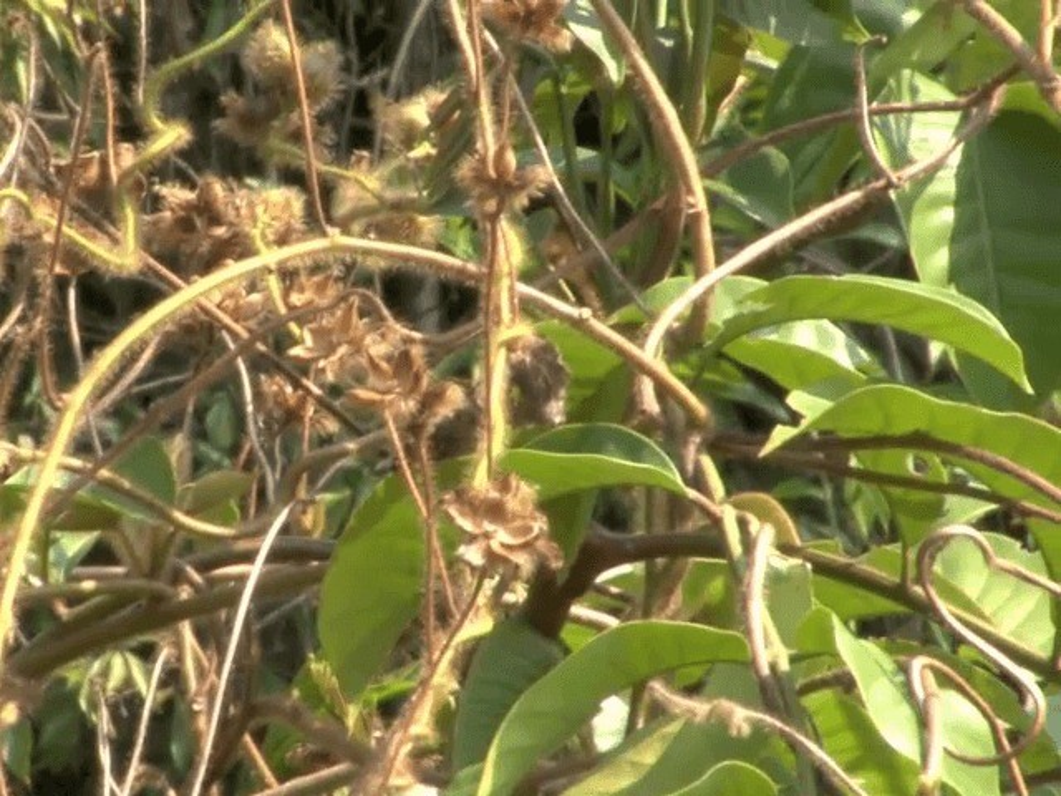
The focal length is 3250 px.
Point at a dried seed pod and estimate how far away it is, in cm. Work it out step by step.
Position in the image: (503, 526)
Edge pixels: (455, 490), (559, 567)
Size in pixels = sqrt((559 - 455)^2 + (567 - 490)^2) = 129 px
Actual size: about 2.7 cm
Distance from the camera = focal length * actual size / size in pixels = 3250 * 2.7 / 129 = 68.0 cm
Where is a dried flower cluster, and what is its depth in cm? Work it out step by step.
Position in the image: (365, 365)
Edge pixels: (290, 302), (456, 410)
Size in pixels = sqrt((456 - 290)^2 + (410 - 302)^2) = 198 px
Actual size: about 4.4 cm
Distance from the camera = focal length * actual size / size in pixels = 3250 * 4.4 / 198 = 72.2 cm
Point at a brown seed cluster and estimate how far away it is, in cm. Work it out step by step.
Position in the image: (221, 223)
Edge pixels: (145, 232), (304, 211)
Size in pixels = sqrt((304 - 145)^2 + (232 - 211)^2) = 160 px
Actual size: about 4.1 cm
Distance from the camera = focal length * actual size / size in pixels = 3250 * 4.1 / 160 = 83.3 cm
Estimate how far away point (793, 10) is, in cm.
89.8
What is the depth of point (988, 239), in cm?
82.9
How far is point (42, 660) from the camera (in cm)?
86.8
